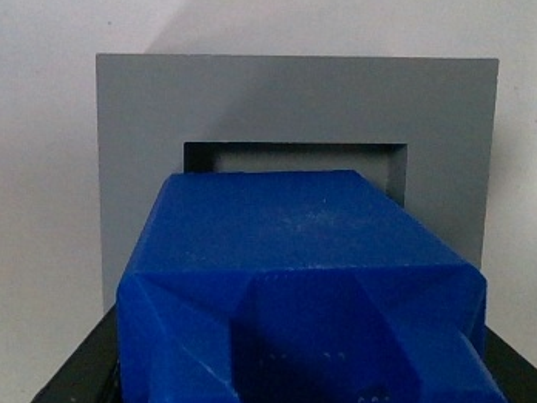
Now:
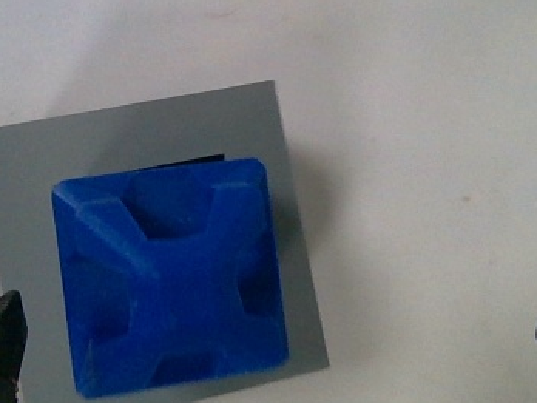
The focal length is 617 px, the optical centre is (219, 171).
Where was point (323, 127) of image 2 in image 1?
hidden
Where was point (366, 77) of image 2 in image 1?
out of view
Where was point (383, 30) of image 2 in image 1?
out of view
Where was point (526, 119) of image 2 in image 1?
out of view
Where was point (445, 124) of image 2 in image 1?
out of view
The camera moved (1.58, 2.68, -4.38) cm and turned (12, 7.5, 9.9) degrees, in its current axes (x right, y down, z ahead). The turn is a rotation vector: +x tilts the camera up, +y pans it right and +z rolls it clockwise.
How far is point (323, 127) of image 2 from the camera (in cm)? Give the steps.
In image 1: hidden, so can't triangulate
Depth by eye ≈ 27.8 cm
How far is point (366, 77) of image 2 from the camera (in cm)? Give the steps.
In image 1: out of view, so can't triangulate
Depth by eye ≈ 28.4 cm
